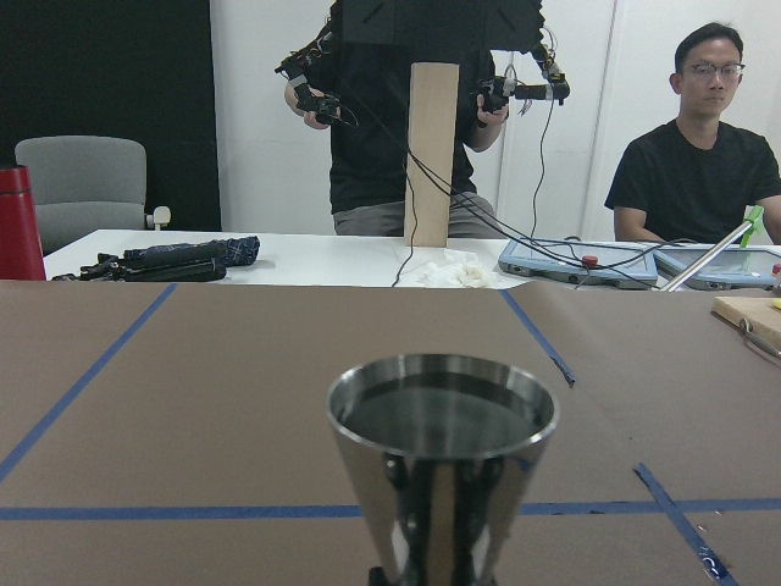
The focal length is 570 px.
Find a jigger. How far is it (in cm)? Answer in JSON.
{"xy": [443, 434], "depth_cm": 18.9}
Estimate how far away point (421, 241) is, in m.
1.308
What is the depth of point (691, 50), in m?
1.677
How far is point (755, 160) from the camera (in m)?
1.733
